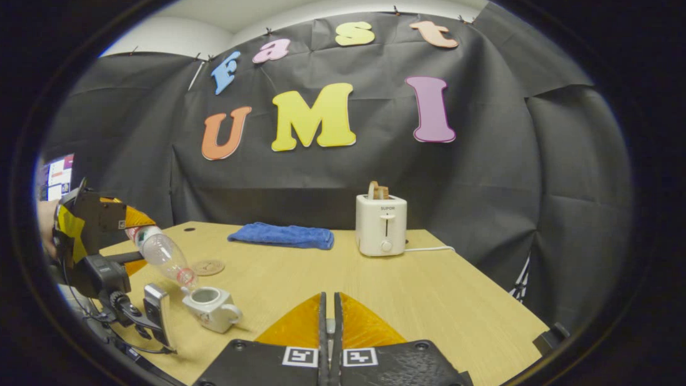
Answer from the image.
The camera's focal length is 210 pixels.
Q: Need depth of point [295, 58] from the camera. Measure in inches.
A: 30.0 in.
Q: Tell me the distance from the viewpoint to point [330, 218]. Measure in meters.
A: About 0.760 m from the camera.
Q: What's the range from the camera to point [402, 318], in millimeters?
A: Looks like 233 mm.
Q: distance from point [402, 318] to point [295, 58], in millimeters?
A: ~1168 mm
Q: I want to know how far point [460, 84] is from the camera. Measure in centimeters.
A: Approximately 56.1 cm.
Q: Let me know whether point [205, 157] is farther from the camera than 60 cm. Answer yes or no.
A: Yes
